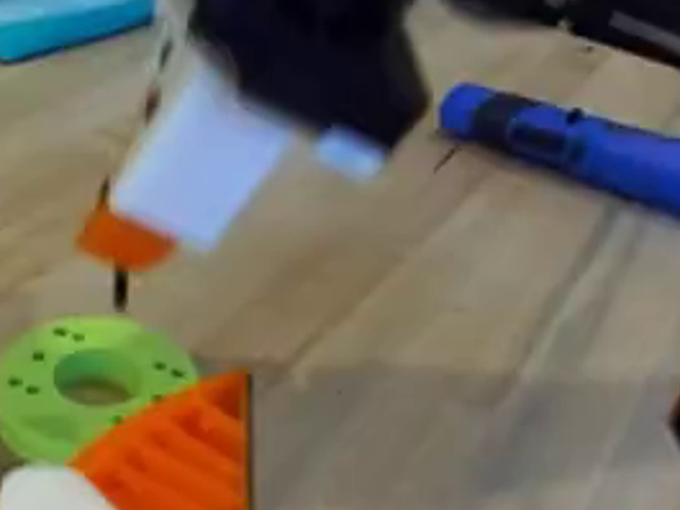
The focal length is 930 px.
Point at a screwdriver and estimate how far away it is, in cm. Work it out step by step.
Location: (635, 162)
Opposite edges: (598, 188), (619, 125)
Size in pixels = sqrt((619 - 598)**2 + (188 - 125)**2) = 66 px
Physical size ~ 4.3 cm
Distance from the camera = focal length * physical size / size in pixels = 930 * 4.3 / 66 = 60.6 cm
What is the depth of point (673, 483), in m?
0.420
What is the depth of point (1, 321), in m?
0.446
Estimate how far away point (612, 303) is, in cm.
53.1
